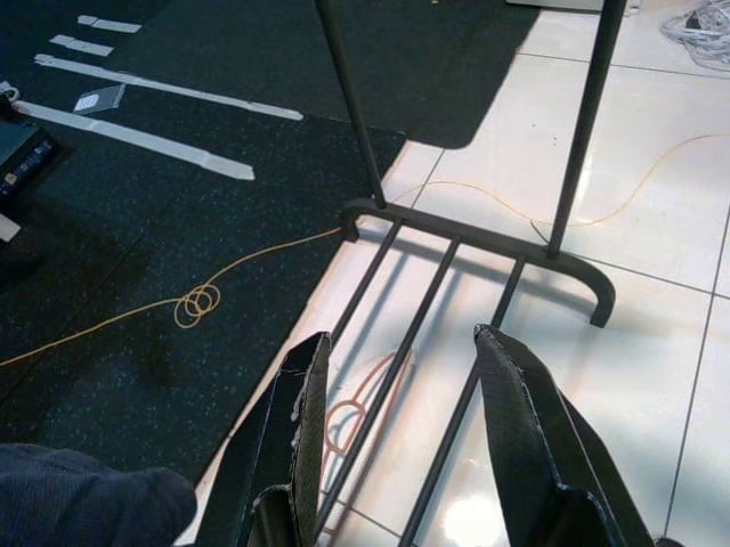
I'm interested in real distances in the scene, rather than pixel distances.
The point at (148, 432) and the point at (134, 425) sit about 3.2 cm from each other.
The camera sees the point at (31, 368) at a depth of 86.1 cm.
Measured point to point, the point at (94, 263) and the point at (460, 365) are 77.8 cm apart.
